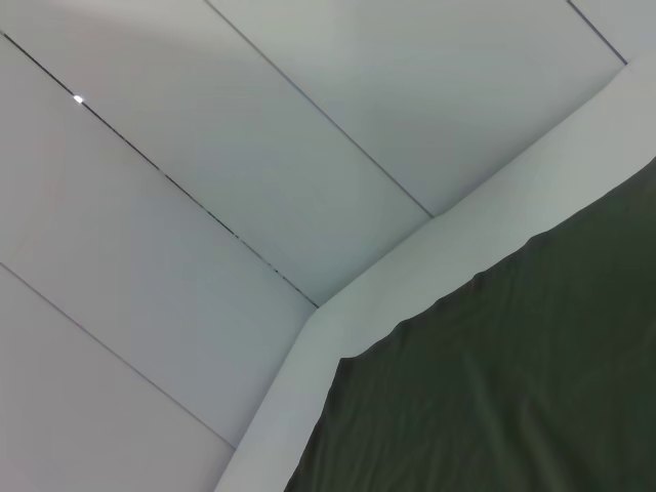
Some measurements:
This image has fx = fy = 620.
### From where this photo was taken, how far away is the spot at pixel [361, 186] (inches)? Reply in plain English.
The camera is 46.2 inches from the spot at pixel [361, 186].

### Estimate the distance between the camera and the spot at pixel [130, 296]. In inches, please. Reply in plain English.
It's 46.4 inches away.

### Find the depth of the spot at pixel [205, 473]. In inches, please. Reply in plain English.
43.1 inches from the camera.

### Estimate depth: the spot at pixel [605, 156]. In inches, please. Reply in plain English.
I'd estimate 28.8 inches.

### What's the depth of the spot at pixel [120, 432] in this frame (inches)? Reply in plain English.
It's about 41.1 inches away.

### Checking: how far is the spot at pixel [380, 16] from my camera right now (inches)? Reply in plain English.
It's roughly 38.4 inches from the lens.

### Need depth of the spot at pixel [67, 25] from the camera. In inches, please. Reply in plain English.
48.0 inches from the camera.

